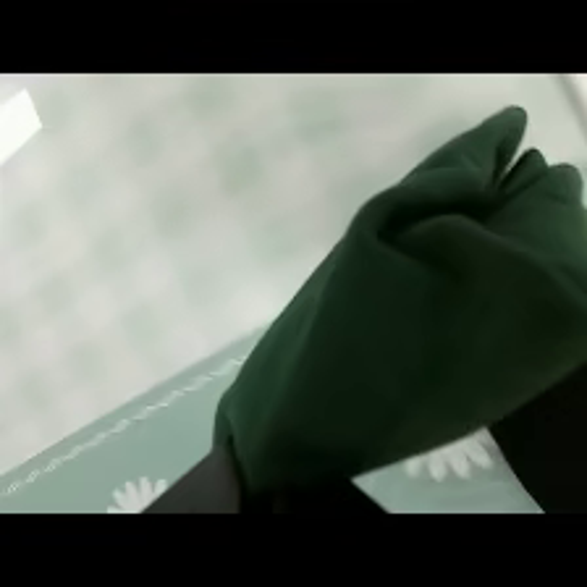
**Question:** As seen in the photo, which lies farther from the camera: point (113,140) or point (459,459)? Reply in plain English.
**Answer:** Looks like point (113,140).

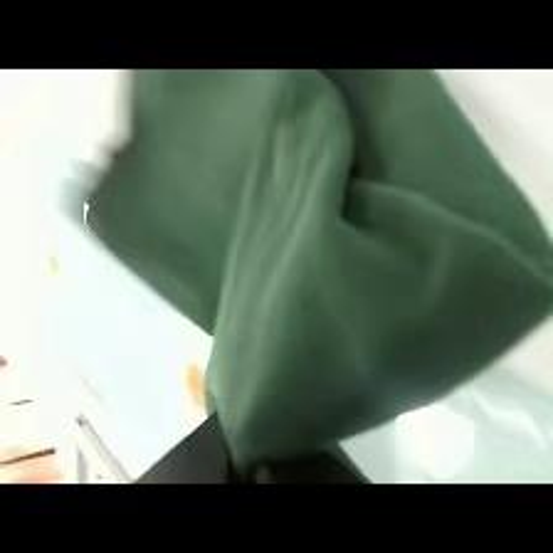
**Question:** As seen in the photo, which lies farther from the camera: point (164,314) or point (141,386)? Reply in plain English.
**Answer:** Looks like point (141,386).

